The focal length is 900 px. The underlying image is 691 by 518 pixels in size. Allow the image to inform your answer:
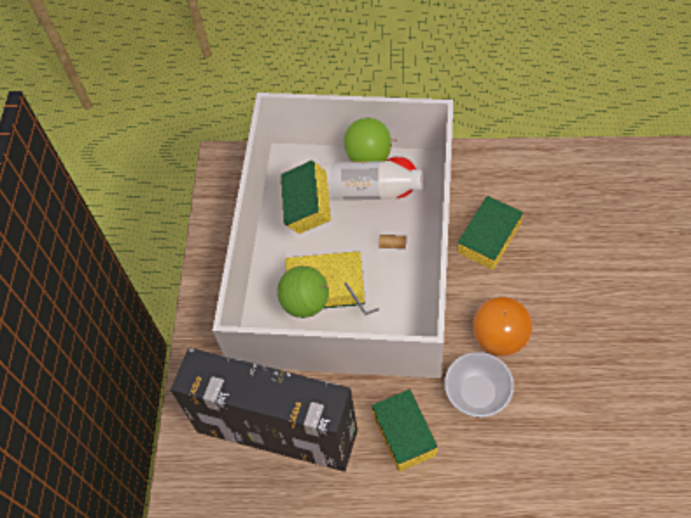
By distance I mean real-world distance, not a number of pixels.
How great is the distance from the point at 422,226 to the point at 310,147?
236 millimetres

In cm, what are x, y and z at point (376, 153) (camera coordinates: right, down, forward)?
(4.8, -15.9, 134.3)

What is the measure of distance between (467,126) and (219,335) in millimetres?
1491

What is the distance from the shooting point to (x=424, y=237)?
136.6 cm

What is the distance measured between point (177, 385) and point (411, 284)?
392 mm

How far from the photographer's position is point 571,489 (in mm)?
1167

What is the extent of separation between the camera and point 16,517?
1398 millimetres

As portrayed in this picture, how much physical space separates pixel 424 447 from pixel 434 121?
506mm

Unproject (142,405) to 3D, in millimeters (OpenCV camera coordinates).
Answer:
(-450, 324, 2036)

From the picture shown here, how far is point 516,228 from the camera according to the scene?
1352 millimetres

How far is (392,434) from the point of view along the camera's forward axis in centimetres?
117.9

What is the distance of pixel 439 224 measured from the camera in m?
1.375

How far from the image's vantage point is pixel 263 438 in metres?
1.171

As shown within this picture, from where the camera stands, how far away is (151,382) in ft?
6.899

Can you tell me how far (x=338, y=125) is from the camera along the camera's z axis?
1.415 metres

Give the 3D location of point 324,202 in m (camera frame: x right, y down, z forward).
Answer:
(-0.029, -0.081, 1.272)
